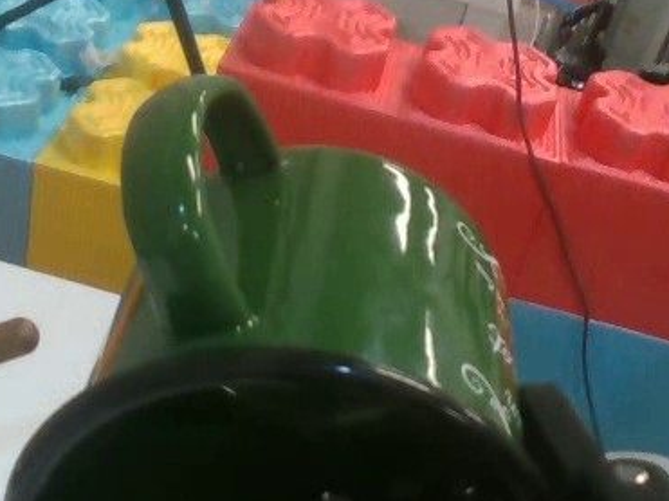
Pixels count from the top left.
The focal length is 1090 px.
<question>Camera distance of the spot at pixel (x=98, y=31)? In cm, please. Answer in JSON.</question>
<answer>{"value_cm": 116}</answer>
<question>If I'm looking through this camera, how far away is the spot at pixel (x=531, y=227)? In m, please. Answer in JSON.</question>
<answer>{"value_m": 0.95}</answer>
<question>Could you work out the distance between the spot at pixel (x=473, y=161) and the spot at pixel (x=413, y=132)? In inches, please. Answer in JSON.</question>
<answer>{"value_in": 2}</answer>
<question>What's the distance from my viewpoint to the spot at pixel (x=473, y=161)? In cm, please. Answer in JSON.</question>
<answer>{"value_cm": 92}</answer>
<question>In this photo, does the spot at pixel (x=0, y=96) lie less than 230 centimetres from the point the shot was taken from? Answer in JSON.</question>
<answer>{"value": true}</answer>
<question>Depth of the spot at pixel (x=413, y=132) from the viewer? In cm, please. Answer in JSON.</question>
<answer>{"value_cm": 91}</answer>
